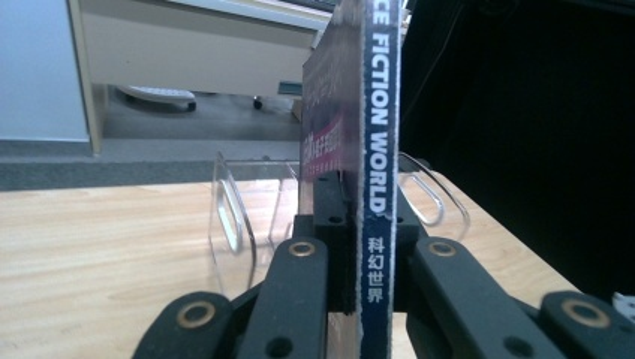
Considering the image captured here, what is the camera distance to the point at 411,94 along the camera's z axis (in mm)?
1642

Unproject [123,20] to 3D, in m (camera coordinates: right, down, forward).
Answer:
(-0.740, -0.609, 1.227)

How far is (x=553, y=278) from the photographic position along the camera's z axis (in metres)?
0.537

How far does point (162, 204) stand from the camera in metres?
0.444

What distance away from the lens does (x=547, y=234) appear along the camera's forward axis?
4.326 ft

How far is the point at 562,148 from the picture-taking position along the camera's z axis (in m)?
1.246

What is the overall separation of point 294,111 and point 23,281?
2.151m

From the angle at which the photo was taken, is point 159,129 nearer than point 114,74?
No

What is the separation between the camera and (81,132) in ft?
4.589

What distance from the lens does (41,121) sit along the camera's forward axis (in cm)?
131.6

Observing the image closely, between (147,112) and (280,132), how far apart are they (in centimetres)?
77.8

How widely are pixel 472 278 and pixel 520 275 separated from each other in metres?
0.561

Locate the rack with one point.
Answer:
[238,220]

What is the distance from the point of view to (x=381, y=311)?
0.222 feet

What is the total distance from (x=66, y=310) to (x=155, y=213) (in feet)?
0.489

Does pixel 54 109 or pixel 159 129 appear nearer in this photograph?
pixel 54 109

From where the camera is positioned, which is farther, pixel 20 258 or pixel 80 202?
pixel 80 202

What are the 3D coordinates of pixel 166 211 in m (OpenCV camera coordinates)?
(-0.202, 0.043, 0.435)
